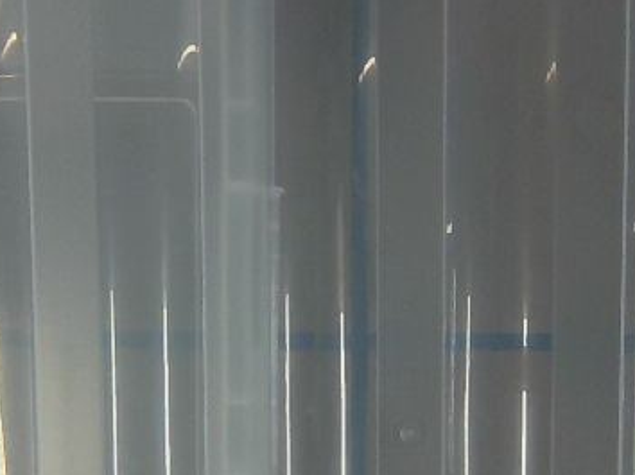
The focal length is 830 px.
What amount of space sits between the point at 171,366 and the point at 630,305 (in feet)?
0.868

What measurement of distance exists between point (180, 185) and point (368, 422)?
0.566 ft

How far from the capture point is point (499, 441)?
1.553 feet

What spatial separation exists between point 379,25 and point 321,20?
0.106 feet

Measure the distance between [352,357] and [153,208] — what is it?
0.141 metres

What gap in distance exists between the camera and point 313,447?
47.4cm

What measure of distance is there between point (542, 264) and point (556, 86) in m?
0.100

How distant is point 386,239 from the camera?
476mm

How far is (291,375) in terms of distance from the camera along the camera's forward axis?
1.556ft

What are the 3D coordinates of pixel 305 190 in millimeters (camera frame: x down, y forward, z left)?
(-26, 477, 7)

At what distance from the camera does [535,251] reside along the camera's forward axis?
475 millimetres

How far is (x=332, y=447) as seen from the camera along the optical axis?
474 mm

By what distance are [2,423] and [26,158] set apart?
0.152 metres

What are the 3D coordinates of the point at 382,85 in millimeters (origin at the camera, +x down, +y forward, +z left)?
(-85, 478, -37)

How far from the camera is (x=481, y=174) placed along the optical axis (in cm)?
47.6

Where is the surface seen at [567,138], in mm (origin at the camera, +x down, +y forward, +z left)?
(-55, 477, -141)

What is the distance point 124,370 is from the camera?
1.550 ft

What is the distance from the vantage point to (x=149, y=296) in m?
0.473
